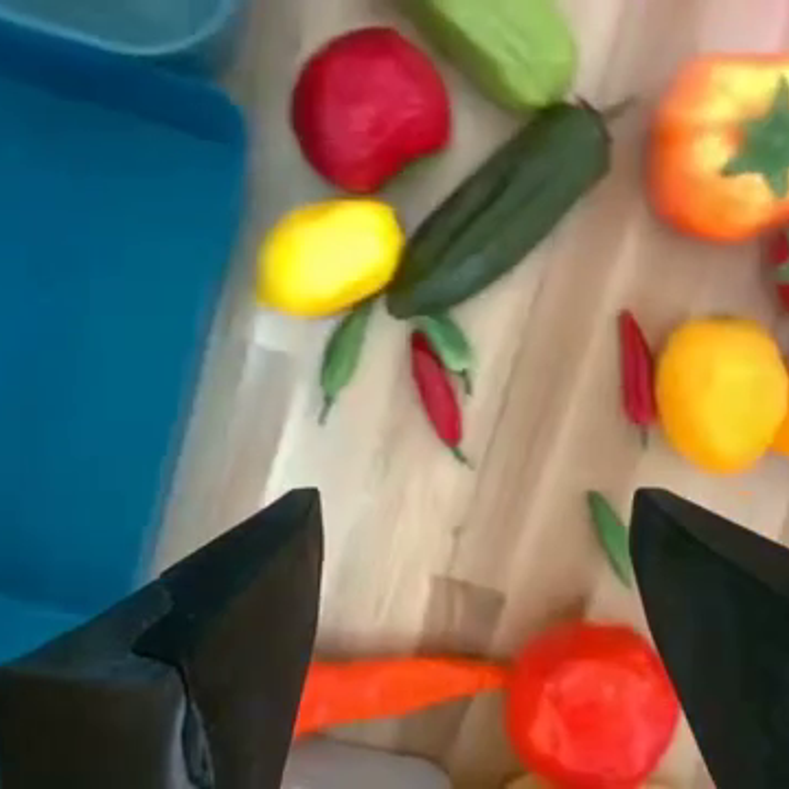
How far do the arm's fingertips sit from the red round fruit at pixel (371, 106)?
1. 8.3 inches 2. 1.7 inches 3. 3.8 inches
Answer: 1
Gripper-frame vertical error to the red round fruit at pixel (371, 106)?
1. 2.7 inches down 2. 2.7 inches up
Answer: 2
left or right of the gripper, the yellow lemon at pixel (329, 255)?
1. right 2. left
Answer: 2
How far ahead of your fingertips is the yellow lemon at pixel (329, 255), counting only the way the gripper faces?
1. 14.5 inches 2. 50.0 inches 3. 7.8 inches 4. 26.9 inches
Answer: 3
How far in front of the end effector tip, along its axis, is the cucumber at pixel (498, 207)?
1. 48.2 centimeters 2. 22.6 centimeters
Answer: 2
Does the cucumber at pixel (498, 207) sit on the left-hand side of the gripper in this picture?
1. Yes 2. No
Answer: 2
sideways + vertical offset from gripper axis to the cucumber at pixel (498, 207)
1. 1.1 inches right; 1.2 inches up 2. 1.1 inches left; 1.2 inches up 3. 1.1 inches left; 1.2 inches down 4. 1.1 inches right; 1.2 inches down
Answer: 1
